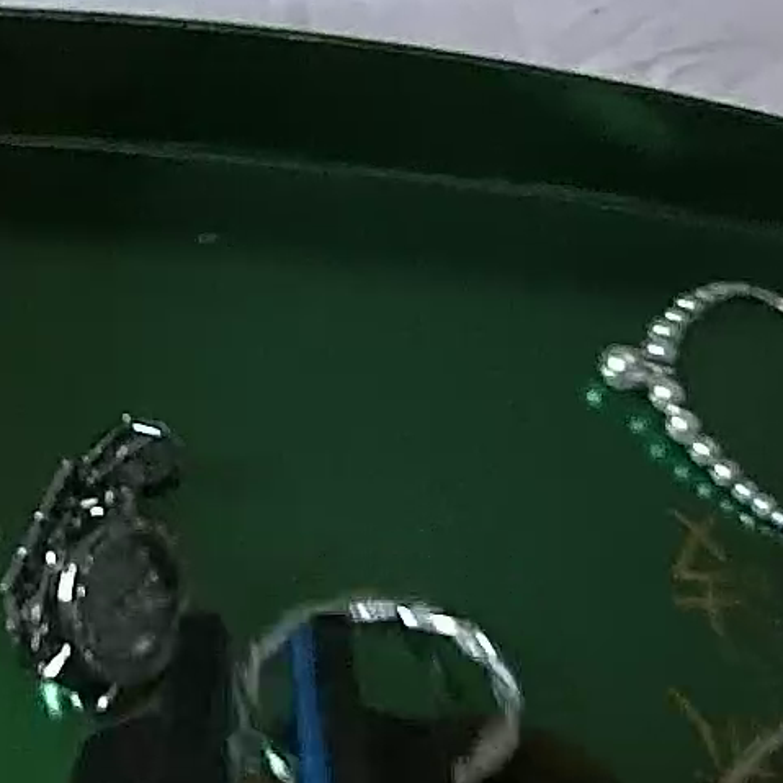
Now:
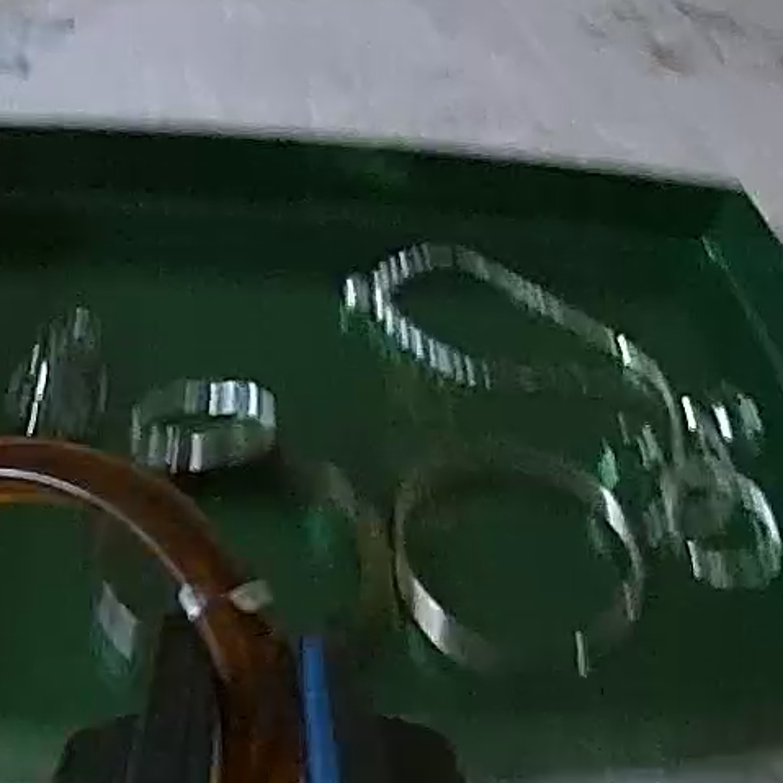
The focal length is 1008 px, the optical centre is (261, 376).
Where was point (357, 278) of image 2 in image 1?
[621, 343]
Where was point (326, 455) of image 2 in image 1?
[586, 726]
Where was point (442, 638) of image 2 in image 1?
out of view
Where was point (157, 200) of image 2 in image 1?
[286, 161]
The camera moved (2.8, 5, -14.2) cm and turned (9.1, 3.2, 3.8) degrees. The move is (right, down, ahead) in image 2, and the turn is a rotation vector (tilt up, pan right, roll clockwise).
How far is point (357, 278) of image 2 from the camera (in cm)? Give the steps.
Match in image 1: (621, 343)
Lens distortion: too large to triangulate
Depth by eye ≈ 33.3 cm
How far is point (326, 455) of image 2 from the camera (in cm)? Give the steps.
Match in image 1: (586, 726)
Lens distortion: too large to triangulate
Depth by eye ≈ 27.6 cm
